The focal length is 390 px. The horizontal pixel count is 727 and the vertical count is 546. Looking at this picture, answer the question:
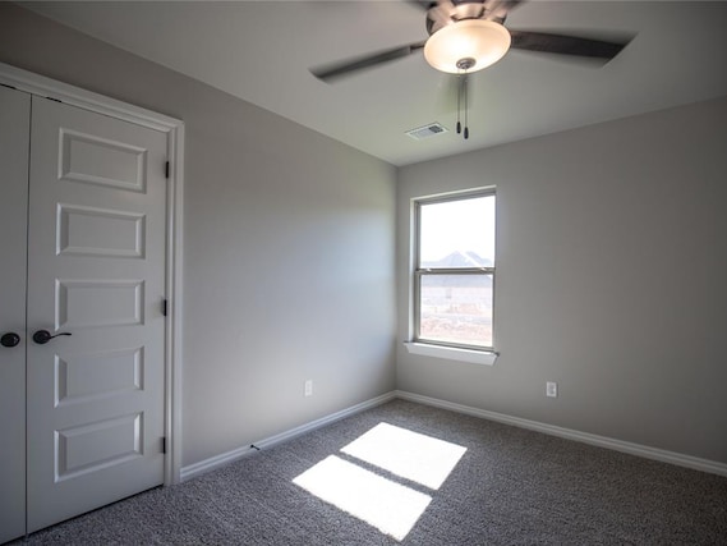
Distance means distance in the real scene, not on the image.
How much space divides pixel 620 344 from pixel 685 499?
103cm

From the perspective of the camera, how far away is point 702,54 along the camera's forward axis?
2.16 meters

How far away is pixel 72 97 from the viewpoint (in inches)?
76.9

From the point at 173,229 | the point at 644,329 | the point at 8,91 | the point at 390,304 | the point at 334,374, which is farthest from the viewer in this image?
the point at 390,304

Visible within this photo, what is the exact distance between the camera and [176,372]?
2346 mm

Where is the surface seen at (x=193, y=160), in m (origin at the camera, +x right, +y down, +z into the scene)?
(-1.09, -0.72, 2.46)

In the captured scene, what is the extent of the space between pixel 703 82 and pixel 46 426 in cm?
420

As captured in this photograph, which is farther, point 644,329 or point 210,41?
point 644,329

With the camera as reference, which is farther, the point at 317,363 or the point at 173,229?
the point at 317,363

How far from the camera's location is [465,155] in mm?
3750

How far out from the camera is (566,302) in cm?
321

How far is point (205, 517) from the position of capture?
2.04m

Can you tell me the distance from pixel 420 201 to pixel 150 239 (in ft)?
9.02

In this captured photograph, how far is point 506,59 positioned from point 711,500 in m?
2.81

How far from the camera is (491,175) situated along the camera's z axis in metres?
3.60

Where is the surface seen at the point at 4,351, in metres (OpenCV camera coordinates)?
(-1.67, 0.36, 1.77)

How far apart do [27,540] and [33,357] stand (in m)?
0.85

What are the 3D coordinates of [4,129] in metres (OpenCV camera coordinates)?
(-1.66, -0.66, 1.77)

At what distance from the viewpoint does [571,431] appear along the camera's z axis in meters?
3.16

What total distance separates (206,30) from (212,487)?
2552mm

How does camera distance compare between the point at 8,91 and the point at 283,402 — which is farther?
the point at 283,402

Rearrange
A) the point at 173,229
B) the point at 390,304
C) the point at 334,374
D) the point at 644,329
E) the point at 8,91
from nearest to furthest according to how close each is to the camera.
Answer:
the point at 8,91, the point at 173,229, the point at 644,329, the point at 334,374, the point at 390,304

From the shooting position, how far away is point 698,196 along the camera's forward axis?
8.88 ft
